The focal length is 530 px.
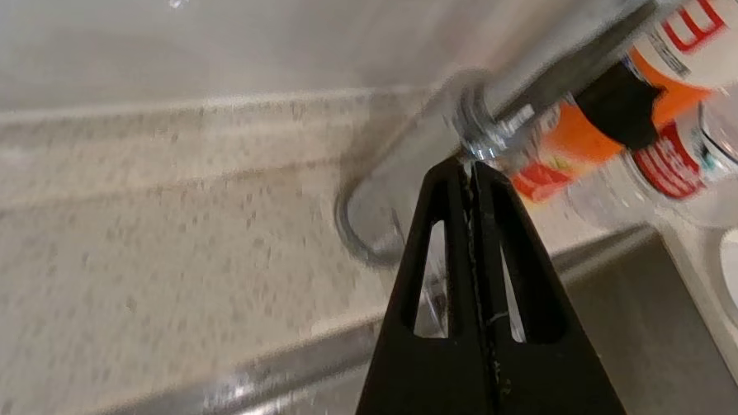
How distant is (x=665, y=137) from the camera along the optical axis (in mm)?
294

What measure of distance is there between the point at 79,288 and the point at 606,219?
0.308 meters

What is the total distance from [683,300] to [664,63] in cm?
26.4

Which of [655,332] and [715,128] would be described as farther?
[655,332]

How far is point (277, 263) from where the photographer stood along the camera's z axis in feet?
0.892

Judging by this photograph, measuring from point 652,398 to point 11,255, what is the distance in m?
0.473

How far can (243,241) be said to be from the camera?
0.877 ft

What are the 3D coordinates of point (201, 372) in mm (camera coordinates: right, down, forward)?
(-72, 71, 236)

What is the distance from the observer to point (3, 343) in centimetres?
22.1

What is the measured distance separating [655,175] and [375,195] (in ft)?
0.573

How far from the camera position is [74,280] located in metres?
0.236

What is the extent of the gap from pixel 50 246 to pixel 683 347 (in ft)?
1.442

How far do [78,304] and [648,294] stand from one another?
0.407 m

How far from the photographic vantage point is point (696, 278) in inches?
15.56

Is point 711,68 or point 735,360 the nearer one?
point 711,68

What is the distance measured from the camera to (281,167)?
0.911ft

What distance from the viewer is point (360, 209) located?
286 millimetres

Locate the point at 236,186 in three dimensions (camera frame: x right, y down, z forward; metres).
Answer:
(-0.064, -0.010, 0.265)

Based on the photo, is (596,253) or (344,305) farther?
(596,253)

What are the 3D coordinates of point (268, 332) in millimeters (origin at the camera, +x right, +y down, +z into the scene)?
(-47, 58, 255)

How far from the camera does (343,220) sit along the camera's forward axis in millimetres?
292
